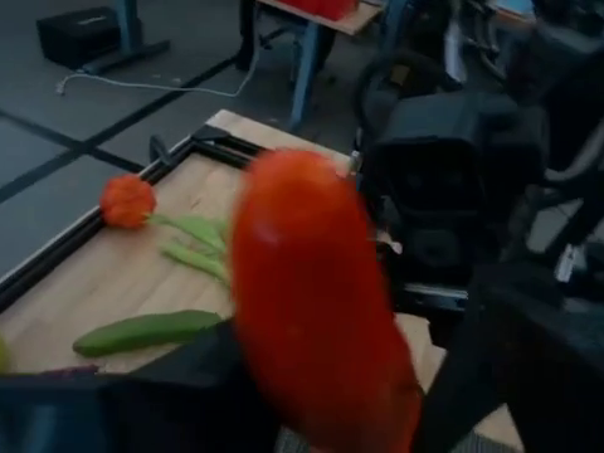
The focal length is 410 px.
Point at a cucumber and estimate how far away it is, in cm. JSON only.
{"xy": [145, 331], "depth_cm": 49.1}
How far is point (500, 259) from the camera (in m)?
0.191
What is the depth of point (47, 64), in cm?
243.6
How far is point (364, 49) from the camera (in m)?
3.837
